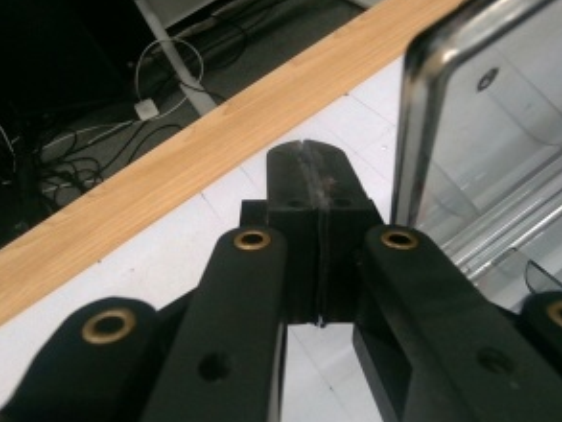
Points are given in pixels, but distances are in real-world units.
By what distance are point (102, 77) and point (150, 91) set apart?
21.7 cm

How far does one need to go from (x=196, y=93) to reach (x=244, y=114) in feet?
4.252

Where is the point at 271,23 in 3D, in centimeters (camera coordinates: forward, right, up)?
(173.6, -4.0, 78.6)

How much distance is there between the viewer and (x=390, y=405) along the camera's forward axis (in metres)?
0.071

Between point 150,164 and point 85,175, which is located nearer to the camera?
point 150,164

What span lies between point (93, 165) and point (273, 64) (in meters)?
0.768

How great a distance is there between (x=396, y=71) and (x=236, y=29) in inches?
66.29

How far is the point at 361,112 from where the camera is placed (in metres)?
0.274

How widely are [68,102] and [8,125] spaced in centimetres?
25.5

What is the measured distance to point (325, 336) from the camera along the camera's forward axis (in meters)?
0.196

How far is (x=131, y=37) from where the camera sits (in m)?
1.426

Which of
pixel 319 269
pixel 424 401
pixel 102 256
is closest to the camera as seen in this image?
pixel 424 401

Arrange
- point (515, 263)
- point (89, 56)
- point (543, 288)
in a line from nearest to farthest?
point (543, 288) < point (515, 263) < point (89, 56)

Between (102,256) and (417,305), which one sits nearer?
(417,305)

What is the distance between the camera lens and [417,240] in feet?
0.266

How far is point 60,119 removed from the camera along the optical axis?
1749 mm

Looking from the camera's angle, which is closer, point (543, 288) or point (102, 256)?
point (543, 288)

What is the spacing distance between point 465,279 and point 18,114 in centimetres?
193.0

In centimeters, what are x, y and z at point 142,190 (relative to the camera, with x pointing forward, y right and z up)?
(32.6, -10.8, 1.6)

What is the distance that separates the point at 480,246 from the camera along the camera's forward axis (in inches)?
6.00

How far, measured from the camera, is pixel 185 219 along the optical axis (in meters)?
0.268

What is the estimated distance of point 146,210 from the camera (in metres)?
0.312

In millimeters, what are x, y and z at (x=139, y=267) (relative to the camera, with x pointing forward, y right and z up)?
(257, -88, -35)
